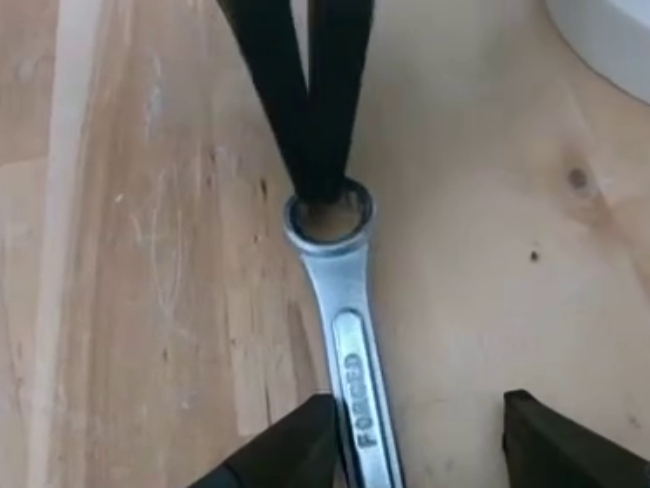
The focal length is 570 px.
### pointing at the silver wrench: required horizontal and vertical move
left by 1.5 centimetres, up by 3.1 centimetres

